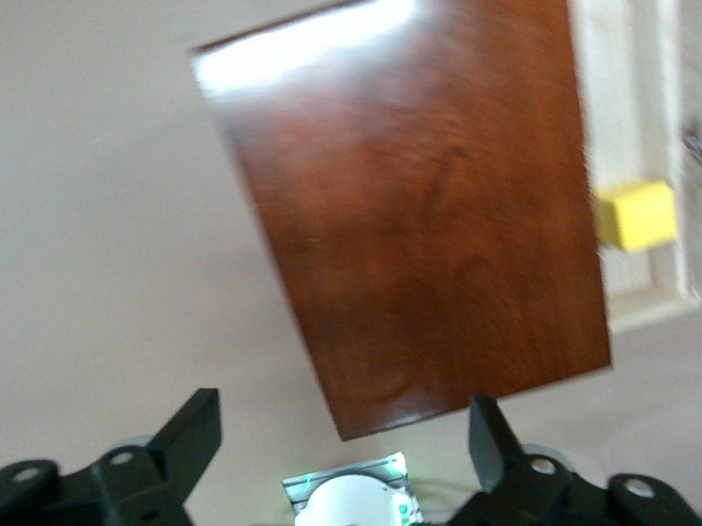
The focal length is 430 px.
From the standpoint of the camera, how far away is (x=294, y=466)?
0.656m

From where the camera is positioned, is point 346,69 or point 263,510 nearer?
point 346,69

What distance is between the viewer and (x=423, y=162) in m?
0.313

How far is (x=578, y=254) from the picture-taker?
341 mm

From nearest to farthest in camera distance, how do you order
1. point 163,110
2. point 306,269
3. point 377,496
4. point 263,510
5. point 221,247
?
point 306,269 < point 163,110 < point 221,247 < point 377,496 < point 263,510

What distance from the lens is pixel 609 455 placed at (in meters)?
0.669

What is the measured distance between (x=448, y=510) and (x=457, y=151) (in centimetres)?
63.1

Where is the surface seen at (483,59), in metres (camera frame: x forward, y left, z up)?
(0.293, -0.089, 0.144)

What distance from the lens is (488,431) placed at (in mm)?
125

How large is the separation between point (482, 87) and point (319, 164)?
127 mm

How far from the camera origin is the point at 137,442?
627mm

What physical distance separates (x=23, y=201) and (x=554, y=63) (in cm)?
58.9

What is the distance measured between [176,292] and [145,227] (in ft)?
0.300

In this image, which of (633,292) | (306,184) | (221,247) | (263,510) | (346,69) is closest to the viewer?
(346,69)

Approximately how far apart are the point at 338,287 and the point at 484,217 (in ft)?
0.415

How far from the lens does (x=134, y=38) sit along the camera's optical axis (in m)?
0.463

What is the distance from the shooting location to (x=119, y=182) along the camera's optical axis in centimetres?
51.1

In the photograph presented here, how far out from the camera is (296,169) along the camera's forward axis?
1.021 ft

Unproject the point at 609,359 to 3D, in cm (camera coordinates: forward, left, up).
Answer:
(37.4, -22.6, -8.2)

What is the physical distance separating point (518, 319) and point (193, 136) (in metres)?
0.408

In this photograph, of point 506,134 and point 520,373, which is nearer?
point 506,134

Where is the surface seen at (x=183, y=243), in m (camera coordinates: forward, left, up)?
(0.538, 0.216, 0.030)

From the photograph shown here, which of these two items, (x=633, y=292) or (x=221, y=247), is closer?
(x=633, y=292)
